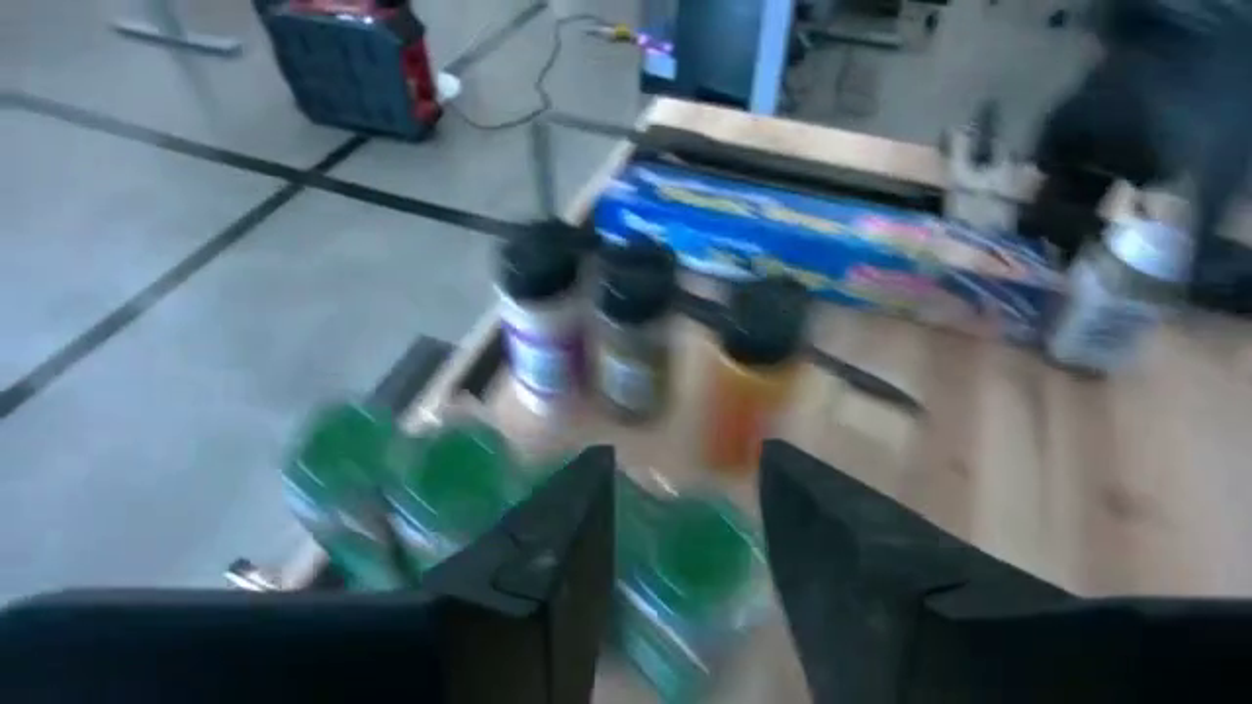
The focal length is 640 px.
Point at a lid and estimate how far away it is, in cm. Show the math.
Pixel: (767, 309)
Edge pixels: (763, 278), (763, 364)
Size in the image = 364 - 278 = 86 px
Real size ≈ 4.0 cm
Depth = focal length × real size / size in the image = 640 × 4.0 / 86 = 29.8 cm
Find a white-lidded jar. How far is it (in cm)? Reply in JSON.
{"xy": [1131, 270], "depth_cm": 37.9}
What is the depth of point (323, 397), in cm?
141.5
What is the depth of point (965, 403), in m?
0.425
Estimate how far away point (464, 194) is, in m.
1.945
